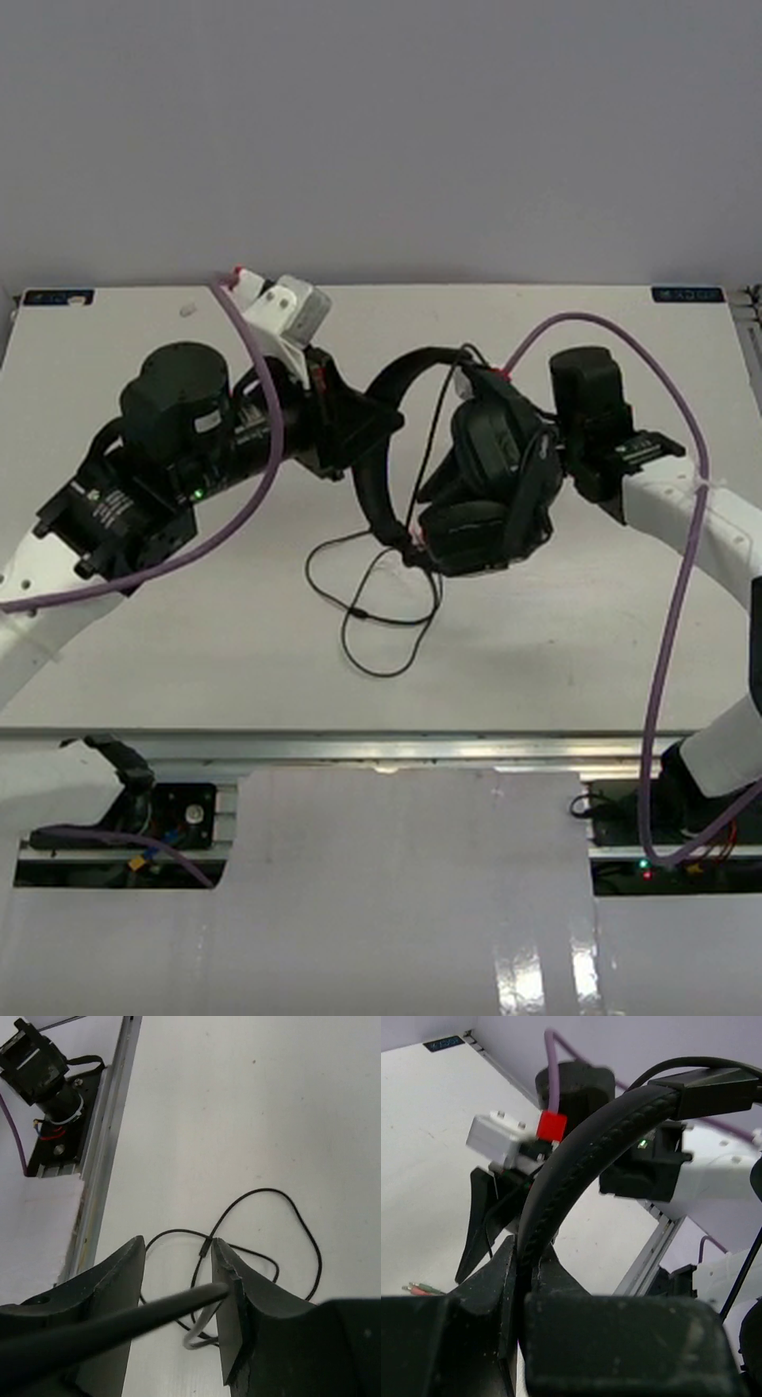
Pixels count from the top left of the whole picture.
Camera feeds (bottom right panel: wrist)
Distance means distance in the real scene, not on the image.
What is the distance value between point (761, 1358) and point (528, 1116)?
681 mm

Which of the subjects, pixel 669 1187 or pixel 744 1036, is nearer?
pixel 669 1187

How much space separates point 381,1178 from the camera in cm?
49.9

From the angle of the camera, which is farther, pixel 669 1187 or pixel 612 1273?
pixel 612 1273

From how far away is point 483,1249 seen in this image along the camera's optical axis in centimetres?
31.4

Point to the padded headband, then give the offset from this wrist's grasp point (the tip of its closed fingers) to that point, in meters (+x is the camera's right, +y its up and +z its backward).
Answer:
[587, 1136], offset (0.025, 0.041, 0.047)

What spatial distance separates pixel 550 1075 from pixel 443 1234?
13.64 inches

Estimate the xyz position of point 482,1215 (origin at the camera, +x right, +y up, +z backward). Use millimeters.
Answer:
(-84, -9, -286)

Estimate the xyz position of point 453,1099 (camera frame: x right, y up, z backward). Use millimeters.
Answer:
(-257, 233, -658)

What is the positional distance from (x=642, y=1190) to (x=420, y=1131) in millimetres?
468

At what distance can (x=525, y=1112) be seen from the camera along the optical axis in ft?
2.44

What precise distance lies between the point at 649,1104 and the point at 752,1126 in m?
0.63

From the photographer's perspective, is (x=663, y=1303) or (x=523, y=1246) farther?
(x=523, y=1246)

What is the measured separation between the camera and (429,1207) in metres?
0.52

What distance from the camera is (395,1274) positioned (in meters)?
0.44

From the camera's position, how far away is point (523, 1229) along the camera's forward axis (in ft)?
0.35

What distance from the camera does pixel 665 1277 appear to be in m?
0.67

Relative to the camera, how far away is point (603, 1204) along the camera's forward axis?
0.71 meters
